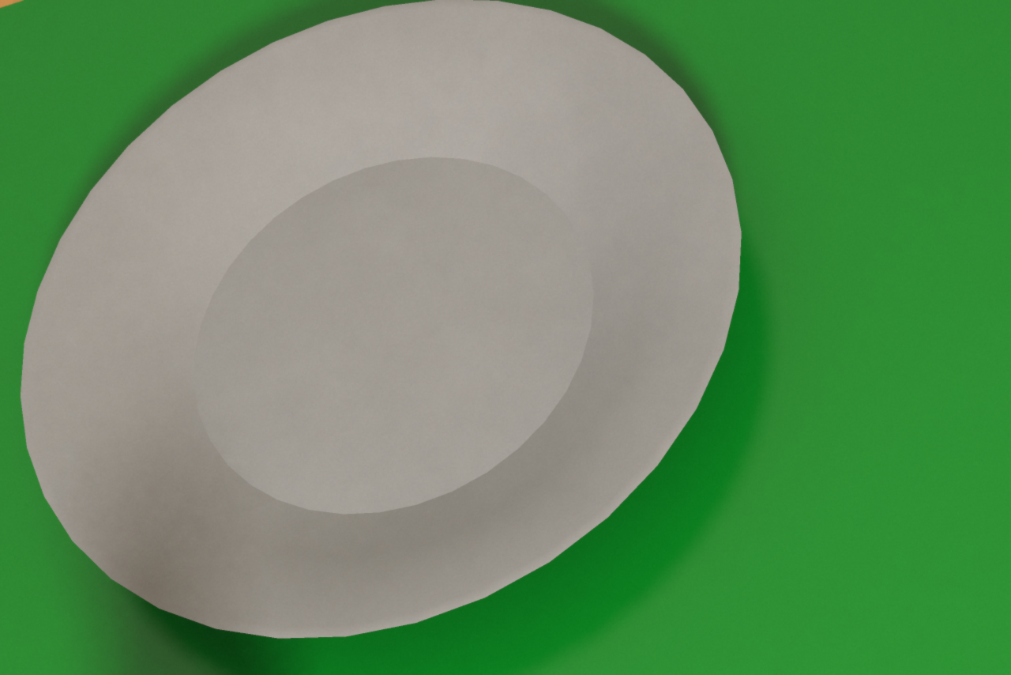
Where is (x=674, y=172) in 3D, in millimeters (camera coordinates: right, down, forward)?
(46, -45, 569)

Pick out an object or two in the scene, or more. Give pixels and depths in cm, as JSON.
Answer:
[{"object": "plate", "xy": [381, 318], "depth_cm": 58.8}]

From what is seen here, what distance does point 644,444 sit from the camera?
52.3cm

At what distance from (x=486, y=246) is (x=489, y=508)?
8.7cm

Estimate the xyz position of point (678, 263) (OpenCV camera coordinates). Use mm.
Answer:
(46, -19, 556)

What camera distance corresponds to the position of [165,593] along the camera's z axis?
0.537 meters

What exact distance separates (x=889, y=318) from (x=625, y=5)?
142 millimetres

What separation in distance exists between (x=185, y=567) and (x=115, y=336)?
0.281 ft

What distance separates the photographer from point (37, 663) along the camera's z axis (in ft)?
1.846

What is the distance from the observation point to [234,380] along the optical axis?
59.0 centimetres

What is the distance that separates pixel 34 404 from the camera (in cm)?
58.2

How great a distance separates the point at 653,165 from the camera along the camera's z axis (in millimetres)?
575

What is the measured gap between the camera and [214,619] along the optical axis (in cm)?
52.8

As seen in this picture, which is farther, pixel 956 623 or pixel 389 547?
pixel 389 547

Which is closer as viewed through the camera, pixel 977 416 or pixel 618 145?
pixel 977 416

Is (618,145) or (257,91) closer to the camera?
(618,145)

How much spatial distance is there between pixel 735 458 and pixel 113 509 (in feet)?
0.543

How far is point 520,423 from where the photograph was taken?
1.824 feet
